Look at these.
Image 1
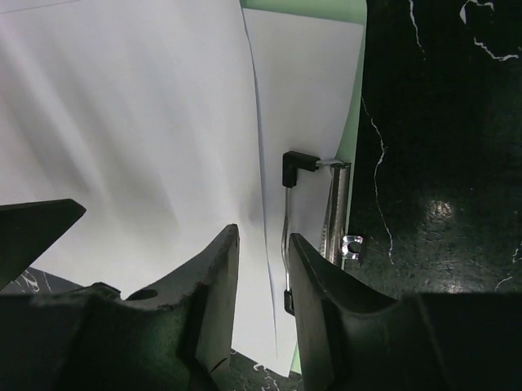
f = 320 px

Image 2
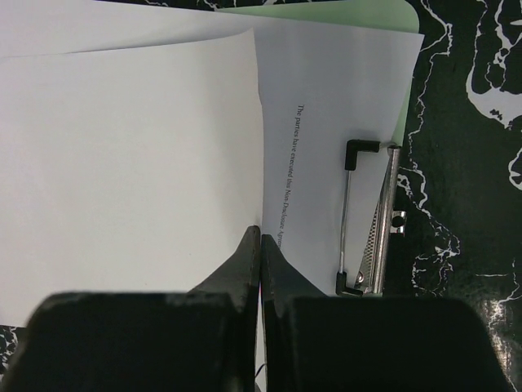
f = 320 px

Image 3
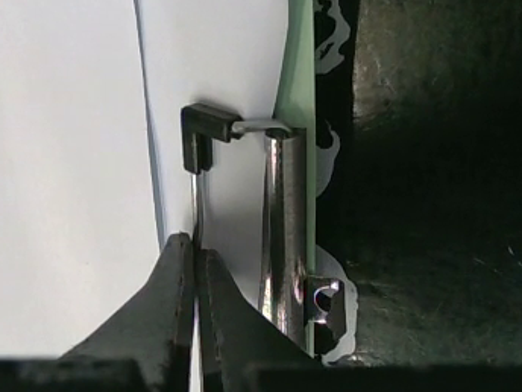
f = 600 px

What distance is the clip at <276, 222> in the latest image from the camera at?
13.5 cm.
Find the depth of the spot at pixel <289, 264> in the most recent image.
It's 13.6 cm away.
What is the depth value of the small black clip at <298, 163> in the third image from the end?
13.5 cm, roughly.
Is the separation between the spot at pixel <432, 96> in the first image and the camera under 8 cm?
No.
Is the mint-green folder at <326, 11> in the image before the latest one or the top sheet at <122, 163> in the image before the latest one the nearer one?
Closer: the mint-green folder
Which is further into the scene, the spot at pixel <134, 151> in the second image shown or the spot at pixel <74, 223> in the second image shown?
I think the spot at pixel <74, 223> in the second image shown.
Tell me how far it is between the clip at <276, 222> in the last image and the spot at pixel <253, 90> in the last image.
Looks like 3.0 cm.
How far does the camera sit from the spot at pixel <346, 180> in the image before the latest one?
The depth is 17.6 cm.
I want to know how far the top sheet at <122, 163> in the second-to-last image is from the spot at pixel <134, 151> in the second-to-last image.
Somewhere around 1.3 cm.
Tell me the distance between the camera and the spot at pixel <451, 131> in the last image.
12.1 cm from the camera.
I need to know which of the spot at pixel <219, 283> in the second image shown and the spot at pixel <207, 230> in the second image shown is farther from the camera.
Probably the spot at pixel <207, 230> in the second image shown.
